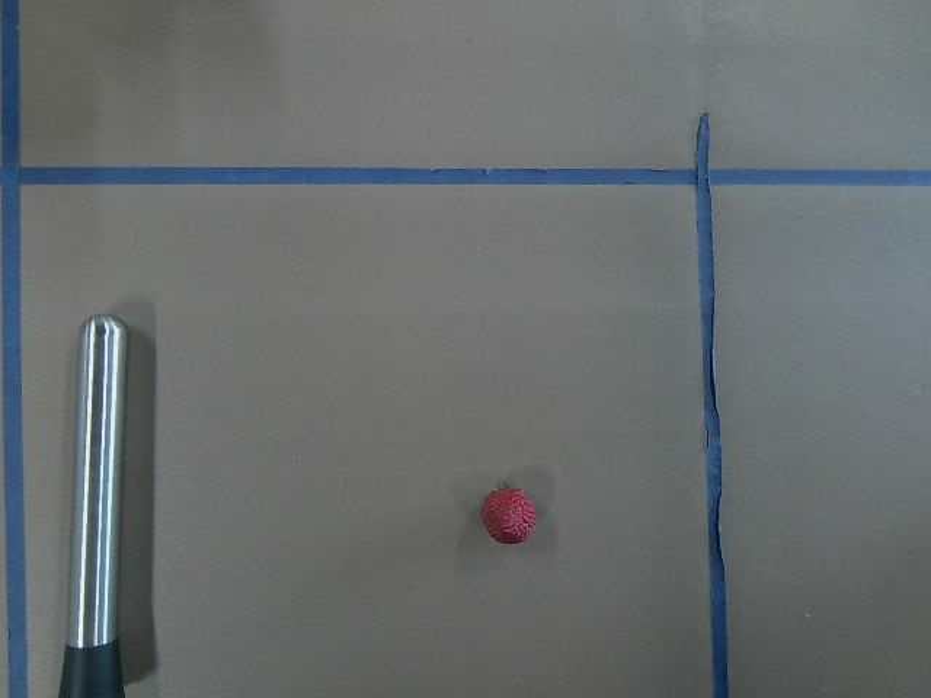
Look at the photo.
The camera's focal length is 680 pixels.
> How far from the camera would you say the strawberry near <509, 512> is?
Somewhere near 367mm.
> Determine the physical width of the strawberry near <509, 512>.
It's about 30mm across.
